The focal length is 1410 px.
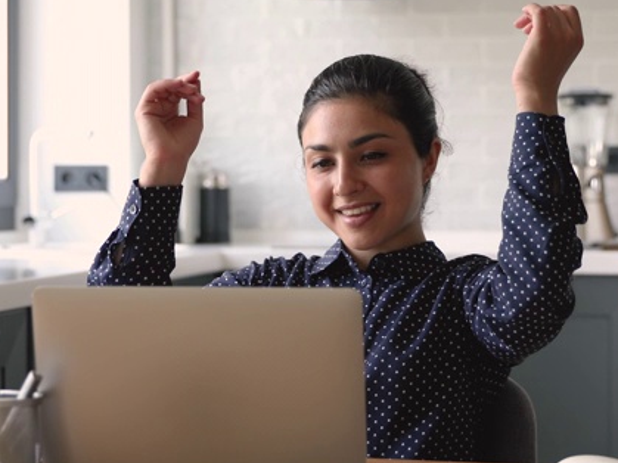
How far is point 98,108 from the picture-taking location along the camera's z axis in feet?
14.5

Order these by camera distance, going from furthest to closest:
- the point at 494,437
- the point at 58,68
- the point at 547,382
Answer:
the point at 58,68, the point at 547,382, the point at 494,437

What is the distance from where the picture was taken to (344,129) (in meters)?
1.94

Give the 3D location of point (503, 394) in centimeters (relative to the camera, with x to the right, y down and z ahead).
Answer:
(26, 22, 188)

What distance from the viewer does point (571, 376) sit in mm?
3742

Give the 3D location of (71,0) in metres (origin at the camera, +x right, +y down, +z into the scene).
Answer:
(-0.75, -0.73, 4.43)

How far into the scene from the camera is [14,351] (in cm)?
302

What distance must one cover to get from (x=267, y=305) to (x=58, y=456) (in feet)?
0.86

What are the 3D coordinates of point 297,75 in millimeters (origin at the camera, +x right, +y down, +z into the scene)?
(-38, -497, 4493)

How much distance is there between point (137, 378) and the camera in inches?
52.5

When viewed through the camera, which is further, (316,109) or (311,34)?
(311,34)

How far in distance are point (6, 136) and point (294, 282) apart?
2.62 metres

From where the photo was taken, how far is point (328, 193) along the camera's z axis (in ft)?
6.27

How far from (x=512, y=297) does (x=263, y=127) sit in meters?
2.87

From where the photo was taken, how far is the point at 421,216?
6.67ft

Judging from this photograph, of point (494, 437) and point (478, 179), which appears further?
point (478, 179)

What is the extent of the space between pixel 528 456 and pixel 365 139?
0.48 meters

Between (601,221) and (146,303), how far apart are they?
9.45 feet

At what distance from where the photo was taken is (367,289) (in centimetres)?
195

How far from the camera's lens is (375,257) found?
6.42 feet

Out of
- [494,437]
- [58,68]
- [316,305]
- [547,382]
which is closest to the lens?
[316,305]

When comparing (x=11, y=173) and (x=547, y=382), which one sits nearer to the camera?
(x=547, y=382)

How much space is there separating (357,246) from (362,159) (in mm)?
120
